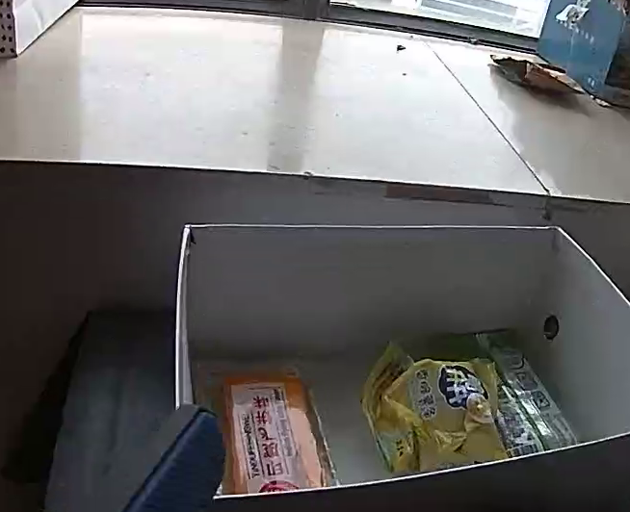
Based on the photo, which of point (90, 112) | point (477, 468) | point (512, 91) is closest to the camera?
point (477, 468)

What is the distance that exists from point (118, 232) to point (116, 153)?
0.199 ft

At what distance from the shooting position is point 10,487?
62.2 cm

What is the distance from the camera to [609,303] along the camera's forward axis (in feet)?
1.247

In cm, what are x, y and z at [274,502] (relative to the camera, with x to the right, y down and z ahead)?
(-2.1, 10.2, 23.3)

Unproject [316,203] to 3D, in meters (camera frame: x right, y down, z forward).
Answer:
(0.001, -0.040, 0.454)

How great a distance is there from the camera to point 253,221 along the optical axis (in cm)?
45.8

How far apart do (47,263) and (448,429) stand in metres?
0.342

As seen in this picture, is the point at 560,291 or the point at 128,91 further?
the point at 128,91

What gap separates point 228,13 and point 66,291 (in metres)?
0.548

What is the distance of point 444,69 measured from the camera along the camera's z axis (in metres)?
0.745

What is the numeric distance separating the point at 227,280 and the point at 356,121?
223 mm

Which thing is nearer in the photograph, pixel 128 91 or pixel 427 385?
pixel 427 385

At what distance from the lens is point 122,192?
0.437 m

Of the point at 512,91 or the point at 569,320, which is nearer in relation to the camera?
the point at 569,320

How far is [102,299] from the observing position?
487 mm

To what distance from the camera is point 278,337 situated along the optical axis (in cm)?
43.9

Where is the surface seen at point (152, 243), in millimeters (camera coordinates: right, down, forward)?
(-131, -9, 462)

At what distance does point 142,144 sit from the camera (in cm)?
45.6

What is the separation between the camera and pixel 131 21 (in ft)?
2.539

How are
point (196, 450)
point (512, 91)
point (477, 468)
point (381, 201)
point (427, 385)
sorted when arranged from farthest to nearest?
point (512, 91), point (381, 201), point (427, 385), point (477, 468), point (196, 450)

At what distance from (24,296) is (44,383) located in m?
0.103

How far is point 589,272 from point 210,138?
31.8 cm
